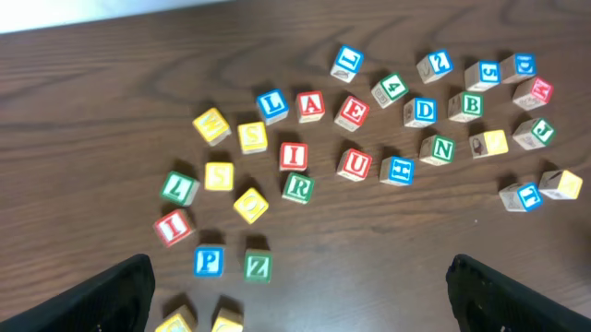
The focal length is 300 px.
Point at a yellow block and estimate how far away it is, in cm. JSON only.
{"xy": [251, 206], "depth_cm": 34.0}
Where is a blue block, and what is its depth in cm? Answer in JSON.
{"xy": [208, 268], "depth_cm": 32.5}
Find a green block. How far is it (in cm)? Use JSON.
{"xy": [298, 189], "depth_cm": 35.0}
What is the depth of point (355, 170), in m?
0.361
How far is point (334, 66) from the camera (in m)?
0.383
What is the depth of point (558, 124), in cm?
44.4
